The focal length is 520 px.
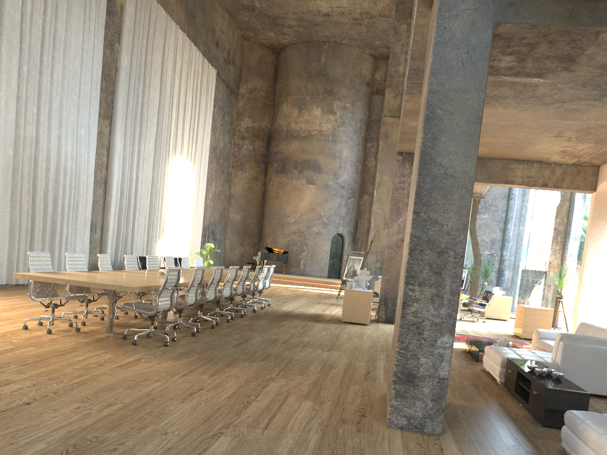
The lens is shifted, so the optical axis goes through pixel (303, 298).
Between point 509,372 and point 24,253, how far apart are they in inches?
405

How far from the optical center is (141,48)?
1553cm

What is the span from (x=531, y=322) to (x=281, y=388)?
8125mm

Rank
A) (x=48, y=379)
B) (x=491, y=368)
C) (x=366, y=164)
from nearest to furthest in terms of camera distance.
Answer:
(x=48, y=379) < (x=491, y=368) < (x=366, y=164)

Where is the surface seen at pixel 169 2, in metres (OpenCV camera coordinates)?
(-4.45, -9.85, 17.34)

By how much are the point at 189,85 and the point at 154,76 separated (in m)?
3.01

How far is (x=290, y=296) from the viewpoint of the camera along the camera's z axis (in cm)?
1662

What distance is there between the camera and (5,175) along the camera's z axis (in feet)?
35.0

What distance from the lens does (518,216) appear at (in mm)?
42585

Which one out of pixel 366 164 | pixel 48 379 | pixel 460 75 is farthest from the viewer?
pixel 366 164

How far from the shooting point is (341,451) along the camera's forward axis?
12.0ft

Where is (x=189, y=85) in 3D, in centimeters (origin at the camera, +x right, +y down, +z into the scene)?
(-423, -788, 1933)

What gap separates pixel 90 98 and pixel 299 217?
43.8 ft

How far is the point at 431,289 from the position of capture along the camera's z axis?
4195 millimetres

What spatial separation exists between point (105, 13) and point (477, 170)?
1027cm

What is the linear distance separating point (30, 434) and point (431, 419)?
117 inches

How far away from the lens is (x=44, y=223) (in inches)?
474

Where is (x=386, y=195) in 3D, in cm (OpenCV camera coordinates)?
(296, -363, 1851)

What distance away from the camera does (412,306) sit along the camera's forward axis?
4.22 m

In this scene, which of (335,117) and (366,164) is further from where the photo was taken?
(366,164)

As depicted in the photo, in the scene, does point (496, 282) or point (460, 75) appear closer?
point (460, 75)

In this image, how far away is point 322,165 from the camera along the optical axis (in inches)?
995

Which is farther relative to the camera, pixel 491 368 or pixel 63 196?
pixel 63 196
